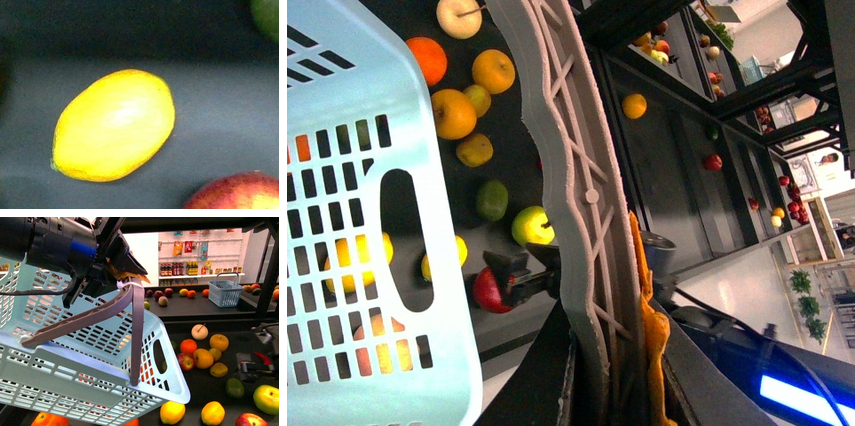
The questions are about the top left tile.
Input: I need to know which of the spot at (155, 104) and the spot at (69, 72) is farther from the camera.
Output: The spot at (69, 72)
Input: camera to the spot at (240, 161) distance pls
No need to be exact.
Output: About 237 mm
Input: From this vantage point, how far off is the spot at (77, 184)? No need to be exact.
Output: About 243 mm
Input: Of the spot at (116, 77) and the spot at (4, 111), which one is farther from the camera?
Output: The spot at (4, 111)
